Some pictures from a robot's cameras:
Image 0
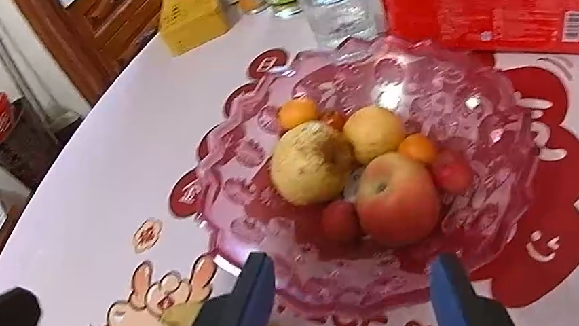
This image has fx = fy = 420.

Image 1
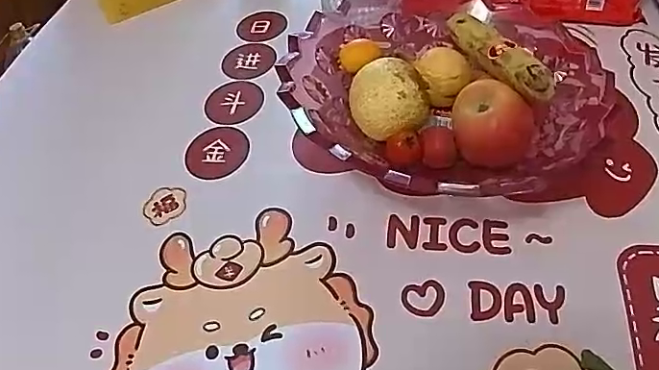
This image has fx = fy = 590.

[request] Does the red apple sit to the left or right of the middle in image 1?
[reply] Right.
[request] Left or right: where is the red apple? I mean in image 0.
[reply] Right.
